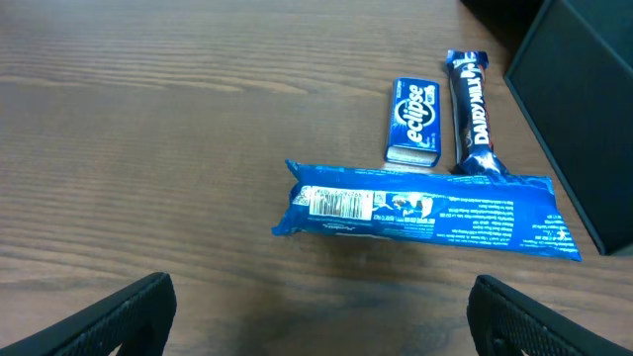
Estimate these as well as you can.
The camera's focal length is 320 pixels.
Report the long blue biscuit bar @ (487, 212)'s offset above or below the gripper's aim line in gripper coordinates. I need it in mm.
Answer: Down by 26 millimetres.
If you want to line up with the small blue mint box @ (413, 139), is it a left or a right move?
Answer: Right.
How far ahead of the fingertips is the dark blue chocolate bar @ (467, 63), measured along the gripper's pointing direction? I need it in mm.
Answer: Around 224 millimetres.
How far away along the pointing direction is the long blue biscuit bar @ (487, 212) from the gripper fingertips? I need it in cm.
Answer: Around 8.6 centimetres.
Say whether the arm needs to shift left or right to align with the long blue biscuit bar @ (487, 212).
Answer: Right.
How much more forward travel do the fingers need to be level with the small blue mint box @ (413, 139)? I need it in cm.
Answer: Around 15.3 centimetres.
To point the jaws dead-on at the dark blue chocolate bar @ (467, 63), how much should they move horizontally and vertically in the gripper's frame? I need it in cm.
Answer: Right by 13.0 centimetres / up by 3.9 centimetres.
